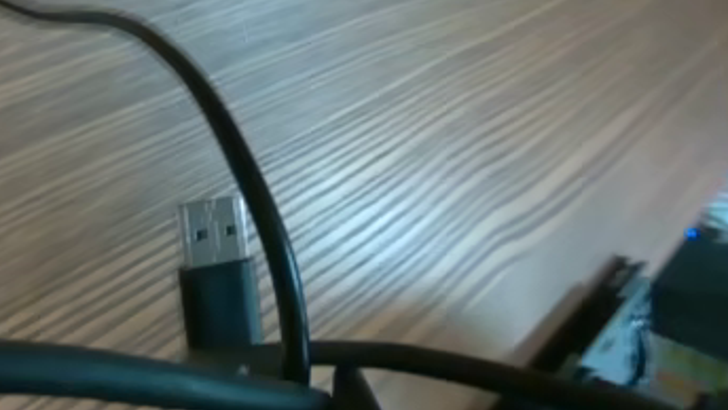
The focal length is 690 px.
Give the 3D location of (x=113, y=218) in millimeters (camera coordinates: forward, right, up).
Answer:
(224, -84, -5)

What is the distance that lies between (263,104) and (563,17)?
0.788ft

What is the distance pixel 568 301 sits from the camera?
0.502 metres

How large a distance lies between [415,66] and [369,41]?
36 millimetres

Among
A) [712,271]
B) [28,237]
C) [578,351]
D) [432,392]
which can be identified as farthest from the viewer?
[712,271]

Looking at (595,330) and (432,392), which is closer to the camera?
(432,392)

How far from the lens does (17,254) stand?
20.2cm

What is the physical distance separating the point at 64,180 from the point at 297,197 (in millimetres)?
101

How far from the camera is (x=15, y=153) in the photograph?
0.195m

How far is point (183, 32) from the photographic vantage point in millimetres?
229

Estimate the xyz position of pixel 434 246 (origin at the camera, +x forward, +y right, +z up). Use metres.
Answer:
(0.365, 0.036, -0.021)

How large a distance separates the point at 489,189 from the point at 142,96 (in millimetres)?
228

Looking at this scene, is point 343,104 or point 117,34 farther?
point 343,104

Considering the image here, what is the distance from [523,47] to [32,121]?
0.283 metres

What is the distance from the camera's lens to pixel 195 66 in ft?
0.771

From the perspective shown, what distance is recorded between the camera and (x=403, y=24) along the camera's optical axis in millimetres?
313

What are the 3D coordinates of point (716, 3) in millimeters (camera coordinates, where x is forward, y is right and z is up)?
(620, 312, 181)

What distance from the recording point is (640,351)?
537 millimetres

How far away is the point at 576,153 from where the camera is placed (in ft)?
1.536

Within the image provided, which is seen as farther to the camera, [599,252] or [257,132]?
[599,252]

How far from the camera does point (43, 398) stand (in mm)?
218

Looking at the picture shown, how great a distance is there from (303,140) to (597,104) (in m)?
0.274

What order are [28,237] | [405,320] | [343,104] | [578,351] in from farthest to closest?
1. [578,351]
2. [405,320]
3. [343,104]
4. [28,237]
